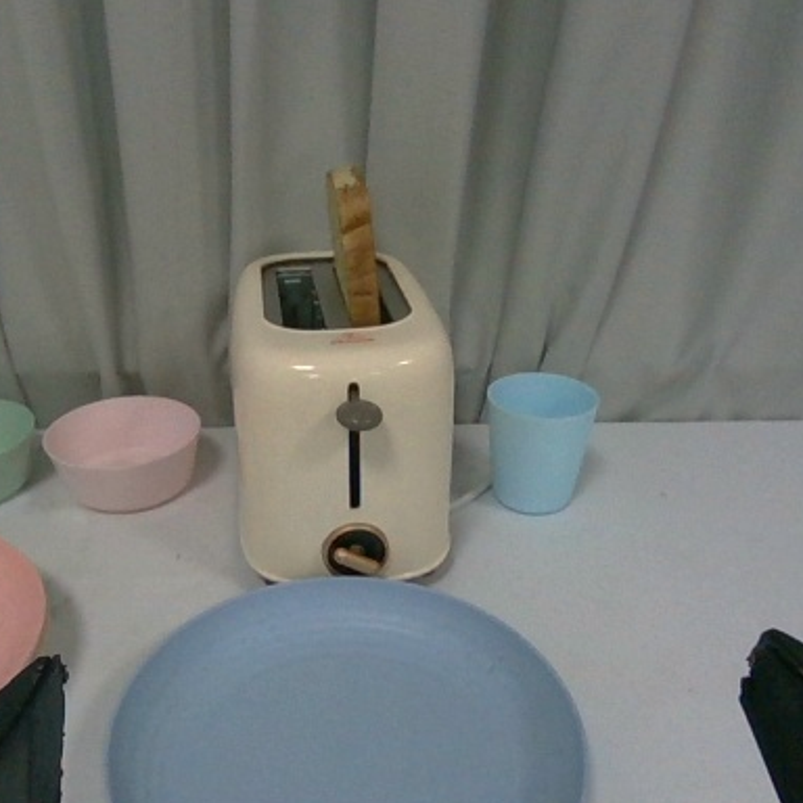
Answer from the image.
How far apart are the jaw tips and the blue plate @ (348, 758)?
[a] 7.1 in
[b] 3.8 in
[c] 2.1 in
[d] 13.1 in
d

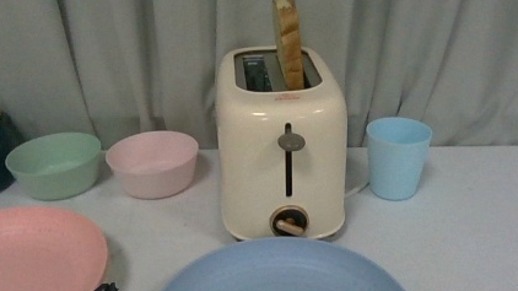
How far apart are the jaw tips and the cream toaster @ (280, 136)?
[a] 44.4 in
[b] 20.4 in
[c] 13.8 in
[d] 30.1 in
c

